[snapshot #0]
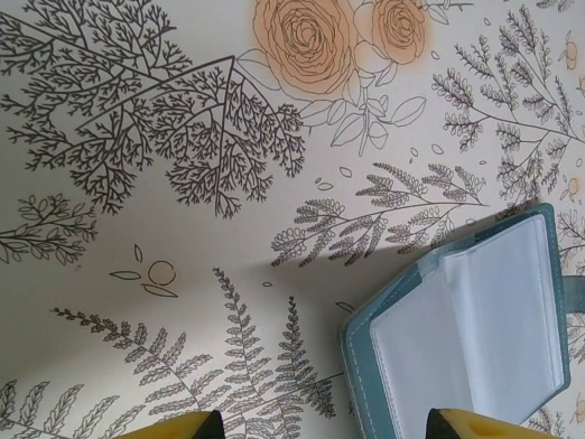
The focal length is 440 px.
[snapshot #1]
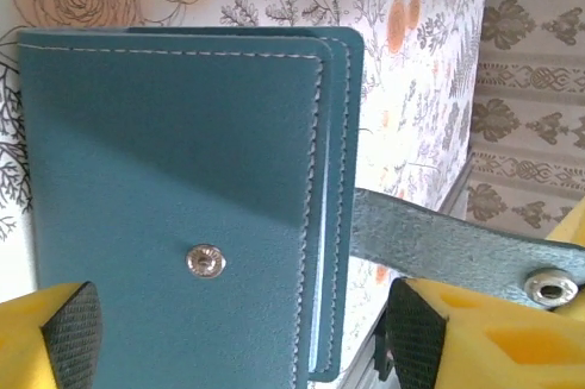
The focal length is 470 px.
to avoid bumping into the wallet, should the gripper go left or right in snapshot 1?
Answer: Right
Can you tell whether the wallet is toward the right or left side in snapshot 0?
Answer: Right
